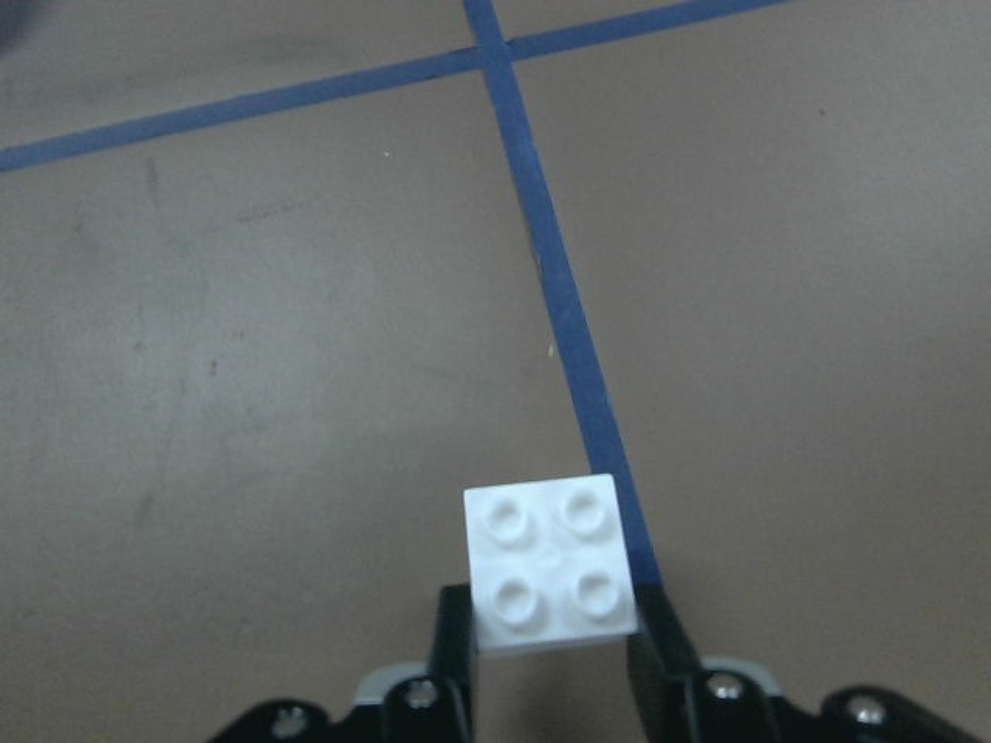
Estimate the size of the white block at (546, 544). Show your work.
Actual size ≈ 3.1 cm
Endpoints: (539, 482), (558, 646)
Size in pixels = √((558 − 539)² + (646 − 482)²) = 165 px
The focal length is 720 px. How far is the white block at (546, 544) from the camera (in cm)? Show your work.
Distance = focal length × actual size / size in pixels = 720 × 3.1 / 165 = 13.5 cm
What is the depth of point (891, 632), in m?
0.172
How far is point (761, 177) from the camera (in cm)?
22.1
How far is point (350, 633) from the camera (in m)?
0.180
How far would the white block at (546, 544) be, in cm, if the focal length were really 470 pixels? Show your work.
Distance = focal length × actual size / size in pixels = 470 × 3.1 / 165 = 8.8 cm
